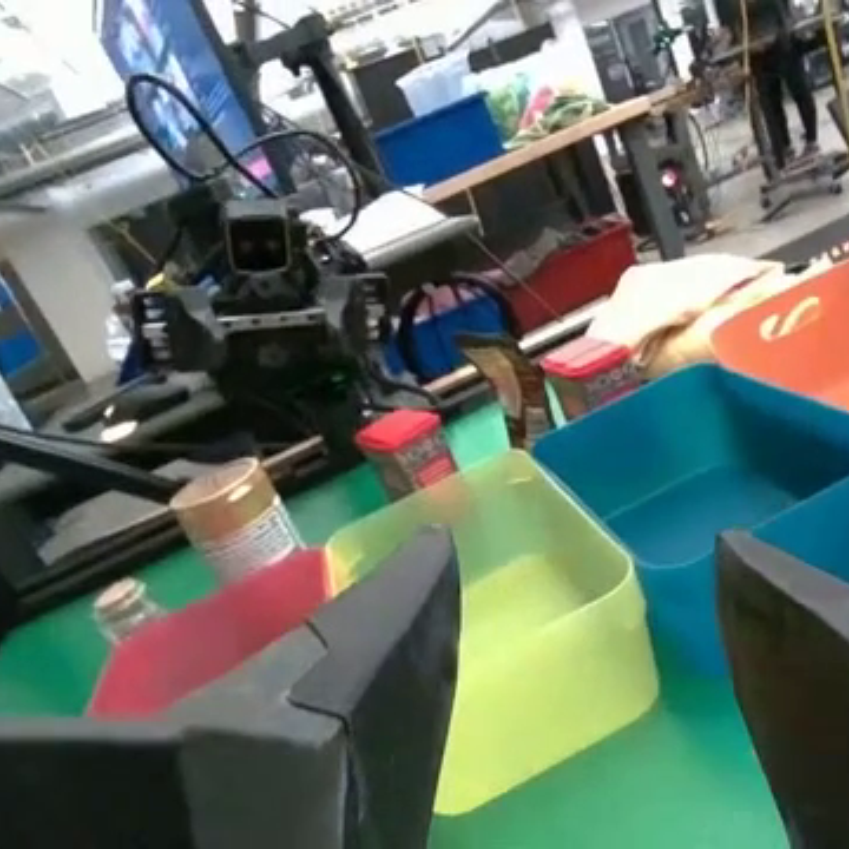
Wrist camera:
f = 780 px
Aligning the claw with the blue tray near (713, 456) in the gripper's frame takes 11.3 centimetres to the right and 12.9 centimetres down.
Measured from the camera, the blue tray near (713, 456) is 48.3 centimetres away.
